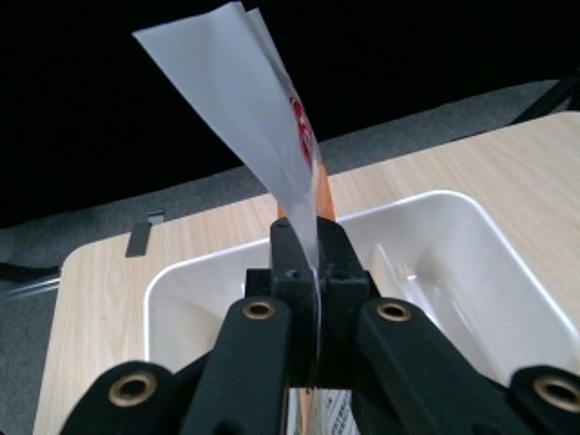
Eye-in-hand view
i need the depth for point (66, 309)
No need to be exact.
Approximately 37 centimetres.
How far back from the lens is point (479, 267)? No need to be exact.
That's 29 centimetres.
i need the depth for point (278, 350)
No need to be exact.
Its depth is about 6 centimetres.
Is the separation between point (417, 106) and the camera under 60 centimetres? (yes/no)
no
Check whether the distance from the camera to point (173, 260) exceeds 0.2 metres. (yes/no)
yes
